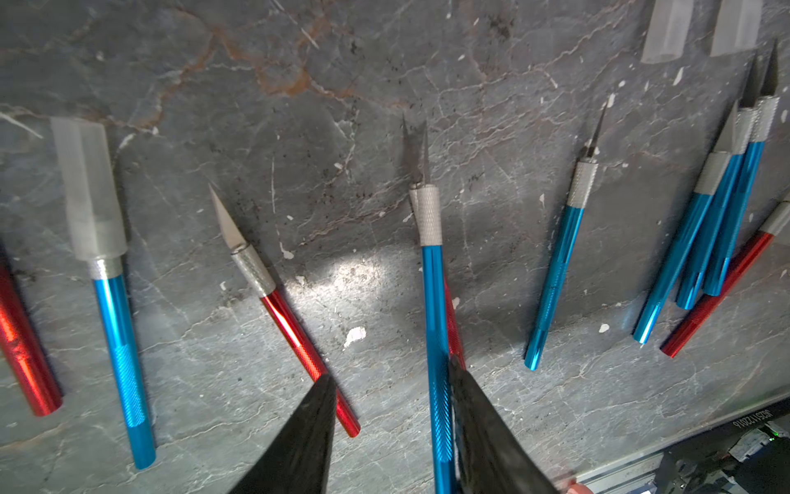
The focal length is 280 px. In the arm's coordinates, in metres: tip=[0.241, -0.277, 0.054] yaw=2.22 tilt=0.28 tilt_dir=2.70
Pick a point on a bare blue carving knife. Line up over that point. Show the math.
Bare blue carving knife: pixel (433, 321)
Where the gripper would land: (373, 318)
Gap right in the image ≈ 0.018 m
Gap up in the image ≈ 0.017 m
Image right, in the arm's axes = (cos(yaw), sin(yaw)) = (cos(2.22), sin(2.22)) = (-0.605, 0.797)
Image up, in the arm's axes = (-sin(yaw), cos(yaw)) = (-0.797, -0.605)
Move = gap right × image right + gap up × image up = 0.018 × (-0.605, 0.797) + 0.017 × (-0.797, -0.605) = (-0.024, 0.004) m
New position = tip + move = (0.241, -0.277) + (-0.024, 0.004) = (0.217, -0.273) m
Distance to move = √((-0.024)² + 0.004²) = 0.024 m
Lined up before the move (within 0.02 m)? 0.024 ≥ 0.02, so no
